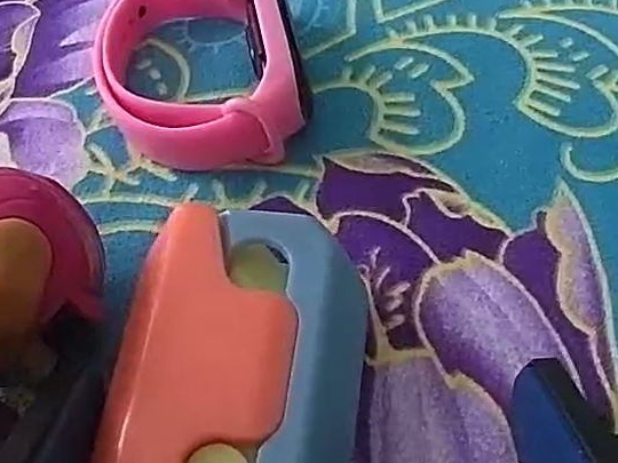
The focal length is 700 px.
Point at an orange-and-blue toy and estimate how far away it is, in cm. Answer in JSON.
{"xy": [228, 409], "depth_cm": 10.5}
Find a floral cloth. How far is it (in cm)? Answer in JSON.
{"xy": [537, 44], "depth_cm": 16.9}
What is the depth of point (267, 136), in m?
0.147
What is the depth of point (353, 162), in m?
0.155
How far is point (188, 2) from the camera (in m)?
0.183
